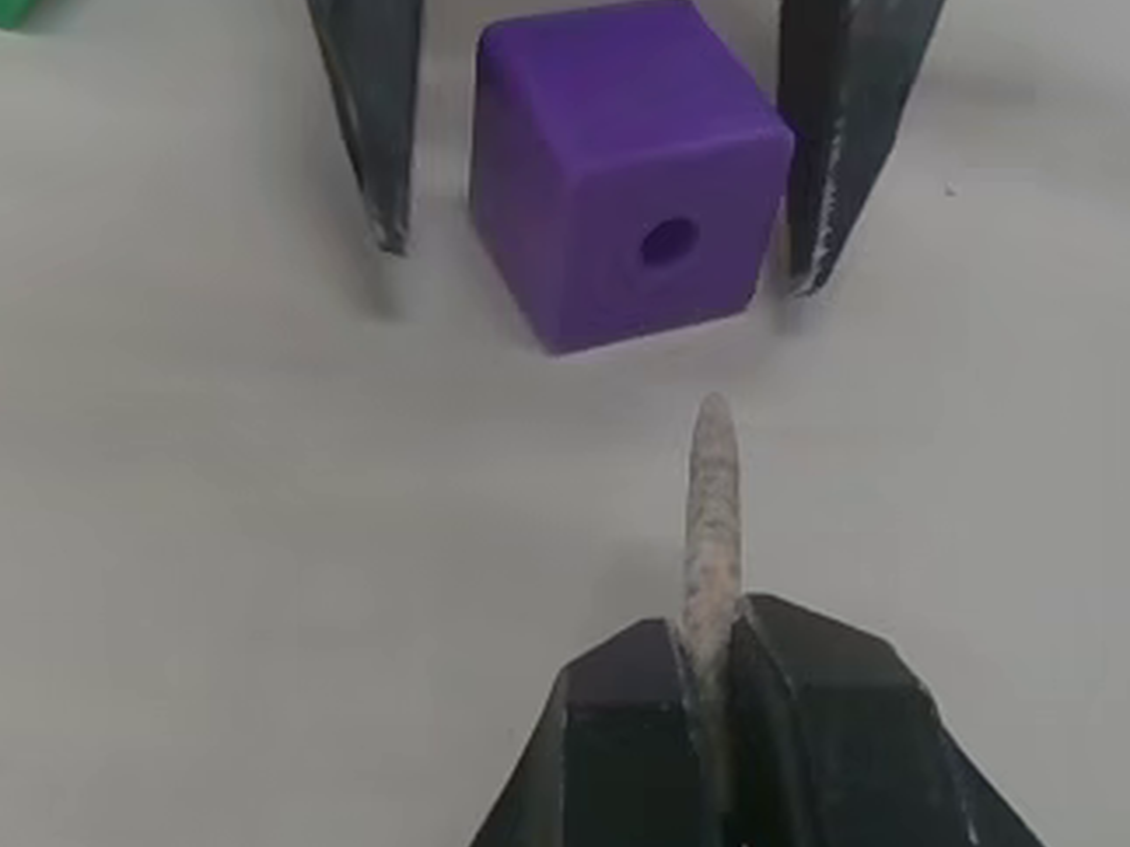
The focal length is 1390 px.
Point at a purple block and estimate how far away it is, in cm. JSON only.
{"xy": [631, 148], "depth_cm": 15.5}
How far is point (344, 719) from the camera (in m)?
0.14
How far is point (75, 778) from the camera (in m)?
0.13
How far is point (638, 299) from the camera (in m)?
0.17
